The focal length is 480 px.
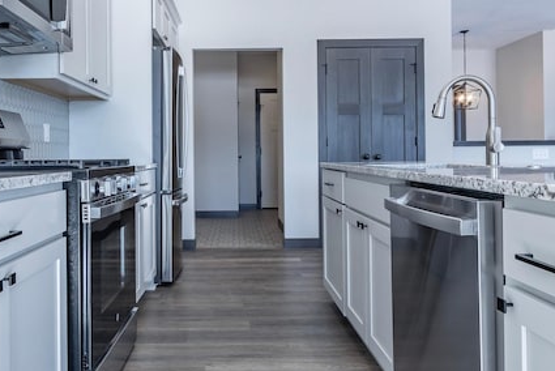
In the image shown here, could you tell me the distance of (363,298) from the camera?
85.3 inches

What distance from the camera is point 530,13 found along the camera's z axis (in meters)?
6.52

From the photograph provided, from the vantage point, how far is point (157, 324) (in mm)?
2669

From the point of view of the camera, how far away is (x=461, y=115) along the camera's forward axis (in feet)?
29.6

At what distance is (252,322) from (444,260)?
1655 mm

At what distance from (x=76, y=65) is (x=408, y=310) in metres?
2.02

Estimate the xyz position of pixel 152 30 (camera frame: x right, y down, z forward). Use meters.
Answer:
(-0.87, -1.07, 3.20)

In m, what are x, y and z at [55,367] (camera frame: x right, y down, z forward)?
(-0.72, 0.59, 1.54)

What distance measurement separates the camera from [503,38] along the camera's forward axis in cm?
799

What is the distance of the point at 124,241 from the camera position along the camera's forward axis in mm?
2138

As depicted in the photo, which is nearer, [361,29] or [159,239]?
[159,239]

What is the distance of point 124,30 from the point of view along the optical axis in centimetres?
314

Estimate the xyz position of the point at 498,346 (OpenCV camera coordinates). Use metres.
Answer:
(0.48, 0.35, 1.14)

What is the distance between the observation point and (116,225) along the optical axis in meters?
1.99

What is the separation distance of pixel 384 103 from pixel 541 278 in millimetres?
4201

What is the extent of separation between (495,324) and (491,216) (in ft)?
0.79

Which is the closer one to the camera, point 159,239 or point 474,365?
point 474,365

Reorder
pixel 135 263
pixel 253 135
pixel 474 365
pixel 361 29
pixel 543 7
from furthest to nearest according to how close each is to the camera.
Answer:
1. pixel 253 135
2. pixel 543 7
3. pixel 361 29
4. pixel 135 263
5. pixel 474 365

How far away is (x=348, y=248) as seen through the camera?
7.92ft

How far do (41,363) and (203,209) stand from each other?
595 cm

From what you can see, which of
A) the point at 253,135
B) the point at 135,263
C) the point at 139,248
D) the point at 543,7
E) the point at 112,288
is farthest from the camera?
the point at 253,135

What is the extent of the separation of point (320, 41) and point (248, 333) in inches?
129
